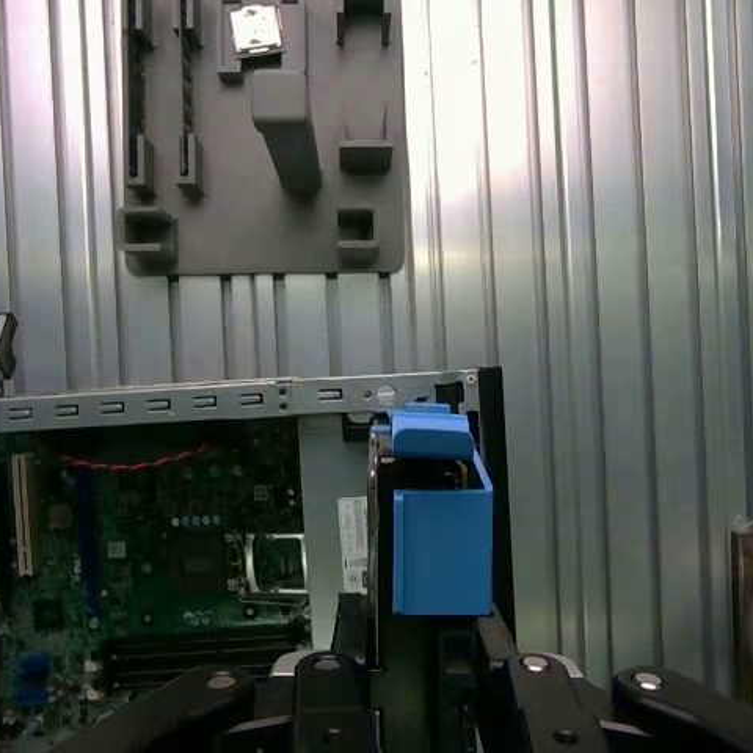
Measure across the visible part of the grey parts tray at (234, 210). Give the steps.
Real size ≈ 20.0 cm
Edge pixels: (126, 138), (403, 138)
Size in pixels = 403 − 126 = 277 px
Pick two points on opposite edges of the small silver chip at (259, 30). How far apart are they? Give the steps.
Real size ≈ 3.5 cm
Edge pixels: (232, 30), (281, 30)
Size in pixels = 281 − 232 = 49 px
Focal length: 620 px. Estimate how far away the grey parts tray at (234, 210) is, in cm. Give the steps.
Distance from the camera = focal length × real size / size in pixels = 620 × 20.0 / 277 = 44.8 cm
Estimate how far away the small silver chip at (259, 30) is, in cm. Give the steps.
Distance from the camera = focal length × real size / size in pixels = 620 × 3.5 / 49 = 44.3 cm
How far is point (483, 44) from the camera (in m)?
0.473
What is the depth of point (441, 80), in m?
0.472
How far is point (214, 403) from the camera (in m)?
0.295
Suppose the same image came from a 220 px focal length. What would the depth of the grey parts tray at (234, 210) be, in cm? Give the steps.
Distance from the camera = focal length × real size / size in pixels = 220 × 20.0 / 277 = 15.9 cm
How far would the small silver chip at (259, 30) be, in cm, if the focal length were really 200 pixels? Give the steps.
Distance from the camera = focal length × real size / size in pixels = 200 × 3.5 / 49 = 14.3 cm
